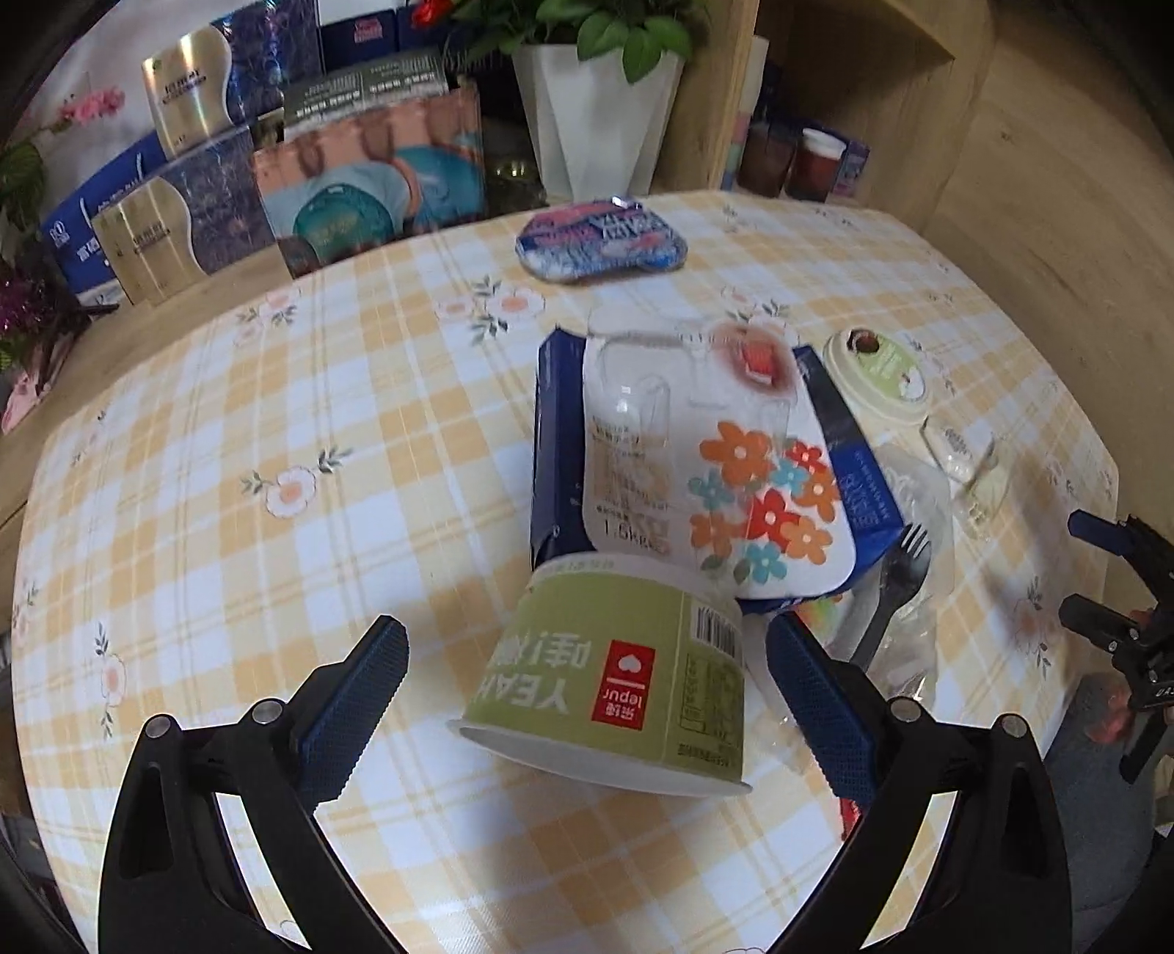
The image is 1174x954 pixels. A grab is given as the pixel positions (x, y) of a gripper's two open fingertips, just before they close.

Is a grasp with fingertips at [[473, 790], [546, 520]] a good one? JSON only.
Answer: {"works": true}

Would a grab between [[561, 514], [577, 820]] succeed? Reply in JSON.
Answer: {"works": true}

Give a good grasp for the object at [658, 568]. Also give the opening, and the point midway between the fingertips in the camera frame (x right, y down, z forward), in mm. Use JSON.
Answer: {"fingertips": [[562, 779], [668, 558]], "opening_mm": 71, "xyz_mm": [10, 48, 116]}

